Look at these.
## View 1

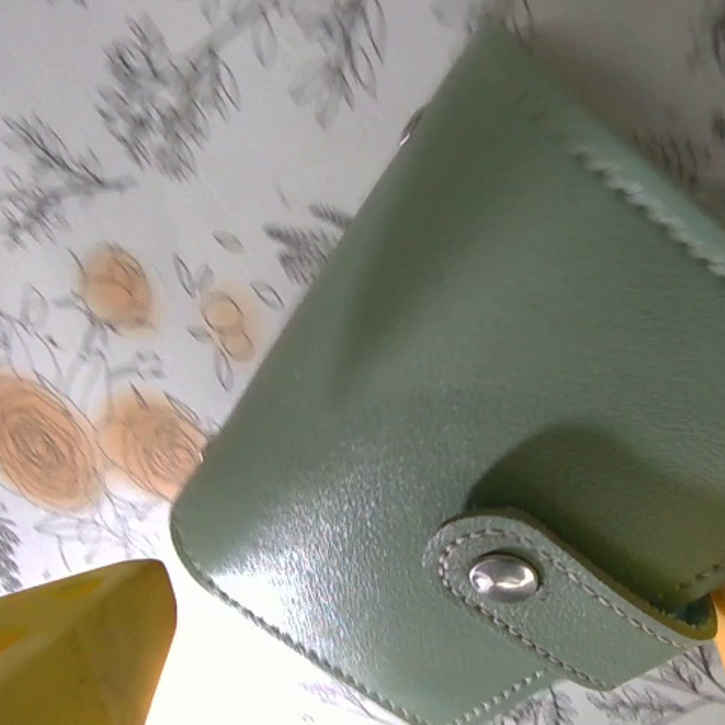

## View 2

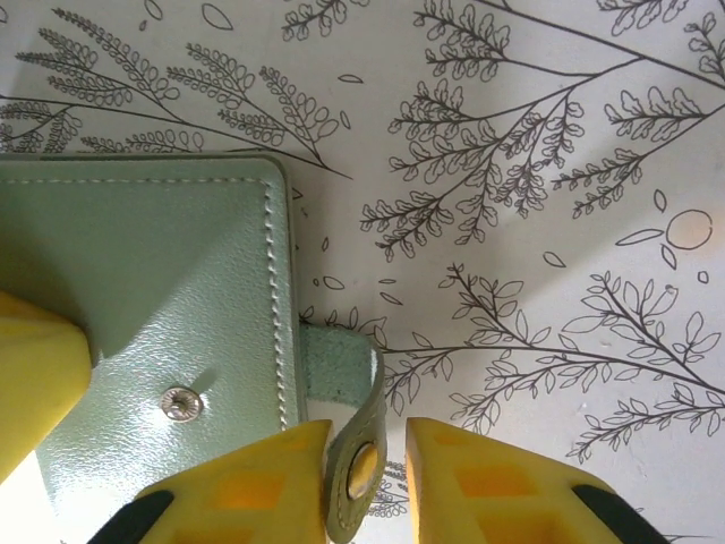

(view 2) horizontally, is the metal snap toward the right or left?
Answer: left
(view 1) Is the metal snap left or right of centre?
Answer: right
